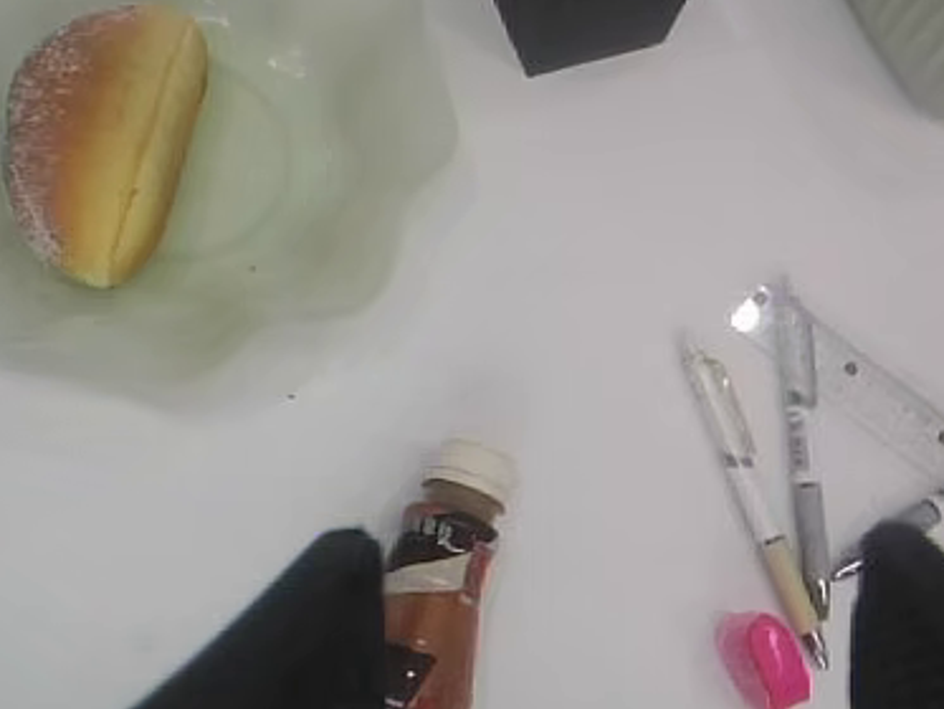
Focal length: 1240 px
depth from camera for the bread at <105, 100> 0.454 metres
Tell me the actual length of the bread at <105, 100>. 0.105 metres
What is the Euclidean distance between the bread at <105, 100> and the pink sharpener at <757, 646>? 0.315 metres
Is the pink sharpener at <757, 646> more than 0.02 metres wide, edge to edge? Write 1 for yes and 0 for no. 1
